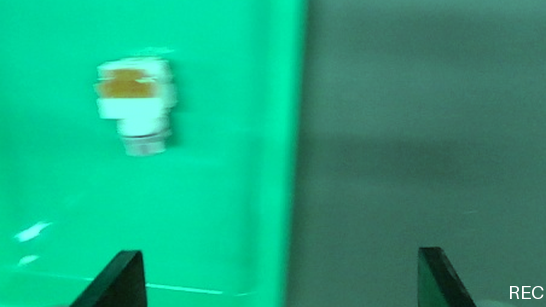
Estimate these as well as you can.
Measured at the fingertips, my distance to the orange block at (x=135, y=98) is 0.186m.
